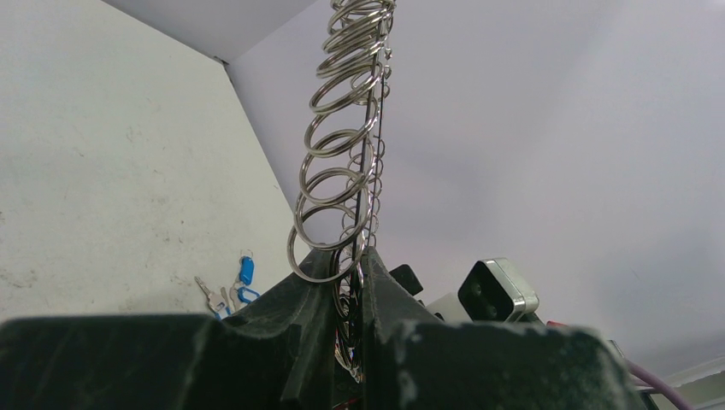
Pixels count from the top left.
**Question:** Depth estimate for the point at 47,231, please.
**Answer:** 32.0 cm

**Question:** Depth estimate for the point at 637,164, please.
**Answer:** 65.6 cm

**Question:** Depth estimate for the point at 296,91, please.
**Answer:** 82.7 cm

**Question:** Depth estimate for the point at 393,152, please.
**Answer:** 77.2 cm

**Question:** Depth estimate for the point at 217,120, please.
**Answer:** 67.6 cm

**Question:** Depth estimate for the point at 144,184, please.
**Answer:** 44.6 cm

